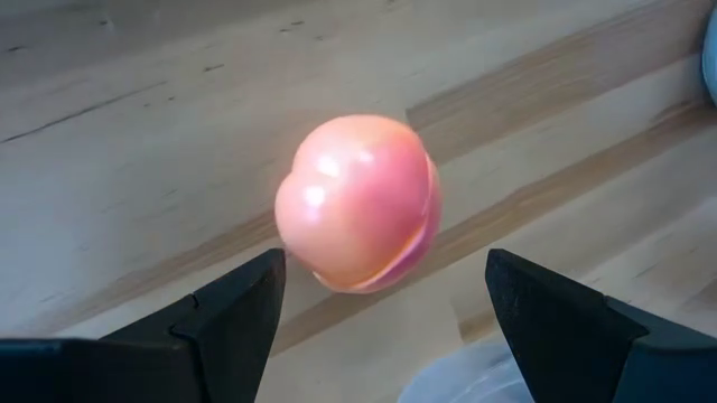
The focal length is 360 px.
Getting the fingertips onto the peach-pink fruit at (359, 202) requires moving eleven millimetres to the left, twenty-three millimetres up and five millimetres back.
